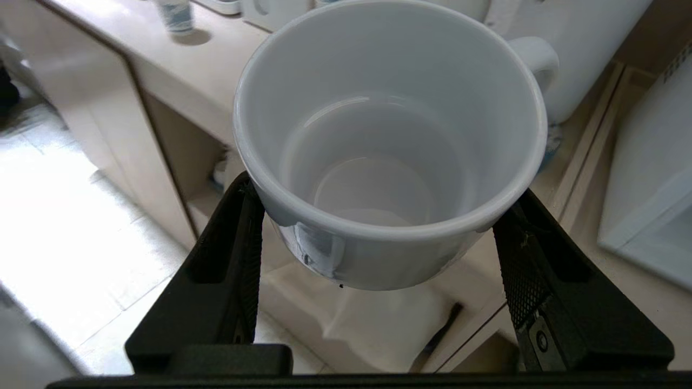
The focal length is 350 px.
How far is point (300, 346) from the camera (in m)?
1.133
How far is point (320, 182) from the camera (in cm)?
13.9
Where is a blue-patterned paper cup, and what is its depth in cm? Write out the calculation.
Pixel: (181, 15)
Edge pixels: (161, 17), (192, 17)
Size in pixels = 192 - 161 = 31 px
Actual size ≈ 6.0 cm
Depth = focal length × actual size / size in pixels = 350 × 6.0 / 31 = 67.7 cm
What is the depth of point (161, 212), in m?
1.289
